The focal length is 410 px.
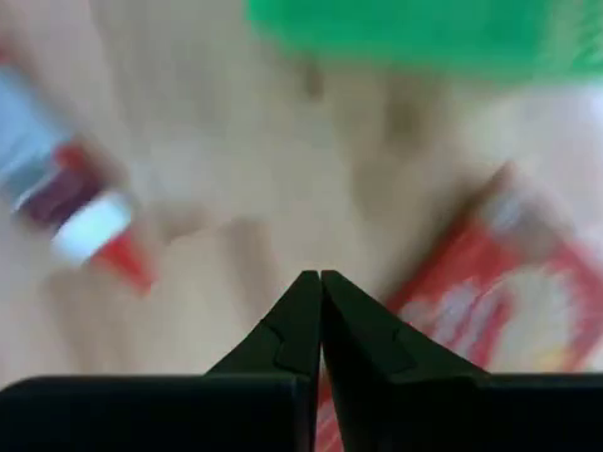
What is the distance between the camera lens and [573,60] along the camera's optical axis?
174 millimetres

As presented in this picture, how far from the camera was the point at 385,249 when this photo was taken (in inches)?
7.86

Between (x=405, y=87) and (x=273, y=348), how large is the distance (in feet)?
0.53

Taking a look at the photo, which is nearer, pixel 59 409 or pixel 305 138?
pixel 59 409

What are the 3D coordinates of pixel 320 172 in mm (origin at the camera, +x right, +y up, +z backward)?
(9, 25, -191)

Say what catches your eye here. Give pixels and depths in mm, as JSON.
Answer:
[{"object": "flat red snack packet", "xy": [493, 313], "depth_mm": 195}, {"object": "red-capped bottle", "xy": [15, 138], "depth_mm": 144}]

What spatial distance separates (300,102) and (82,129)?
98 millimetres

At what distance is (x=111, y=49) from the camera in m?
0.17

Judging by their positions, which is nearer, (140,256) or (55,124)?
(55,124)

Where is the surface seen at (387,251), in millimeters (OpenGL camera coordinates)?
(42, -12, -200)

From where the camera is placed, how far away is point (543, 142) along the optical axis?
0.20m

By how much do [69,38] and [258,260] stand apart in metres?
0.13

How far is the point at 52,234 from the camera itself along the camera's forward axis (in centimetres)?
15.1

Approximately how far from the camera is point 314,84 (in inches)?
7.34

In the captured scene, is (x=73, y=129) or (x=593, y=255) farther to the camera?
(x=593, y=255)

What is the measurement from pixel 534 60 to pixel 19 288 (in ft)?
0.85

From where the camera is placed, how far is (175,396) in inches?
1.33

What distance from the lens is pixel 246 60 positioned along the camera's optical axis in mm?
182
